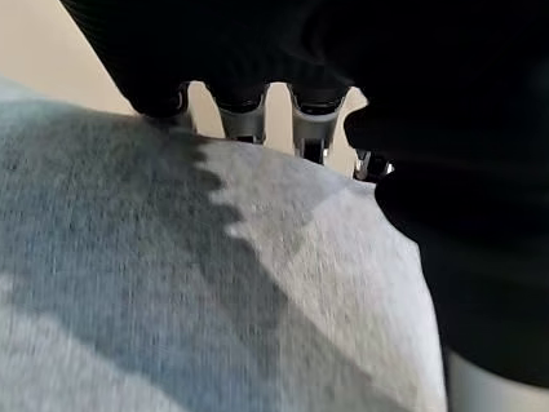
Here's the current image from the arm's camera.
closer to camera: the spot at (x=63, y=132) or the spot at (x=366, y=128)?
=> spot at (x=366, y=128)
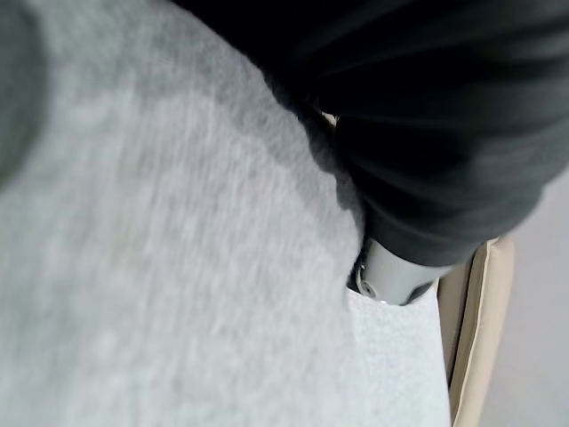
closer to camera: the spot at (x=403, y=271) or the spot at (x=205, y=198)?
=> spot at (x=205, y=198)
